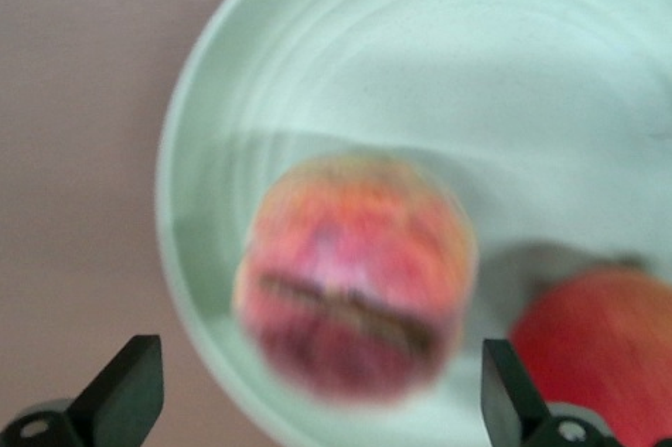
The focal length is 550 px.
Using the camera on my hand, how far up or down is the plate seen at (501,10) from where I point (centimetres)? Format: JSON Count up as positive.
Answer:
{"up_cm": 11}
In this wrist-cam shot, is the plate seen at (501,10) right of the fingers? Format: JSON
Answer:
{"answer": true}
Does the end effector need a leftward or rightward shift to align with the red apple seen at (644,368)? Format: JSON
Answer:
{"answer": "right"}
